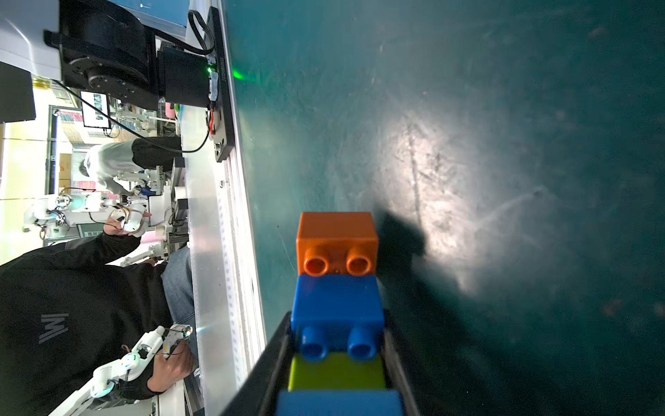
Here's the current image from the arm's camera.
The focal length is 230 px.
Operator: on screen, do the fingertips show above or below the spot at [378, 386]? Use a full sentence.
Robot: In the image, the fingertips are above the spot at [378, 386].
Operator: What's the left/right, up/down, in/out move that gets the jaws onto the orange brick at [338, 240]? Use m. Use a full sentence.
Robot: Relative to the jaws and in their own frame, the orange brick at [338, 240] is 0.002 m to the right, 0.036 m up and 0.011 m forward.
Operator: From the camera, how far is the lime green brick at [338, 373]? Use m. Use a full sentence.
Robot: From the lens, the lime green brick at [338, 373] is about 0.077 m away.
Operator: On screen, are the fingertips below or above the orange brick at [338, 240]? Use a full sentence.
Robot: In the image, the fingertips are below the orange brick at [338, 240].
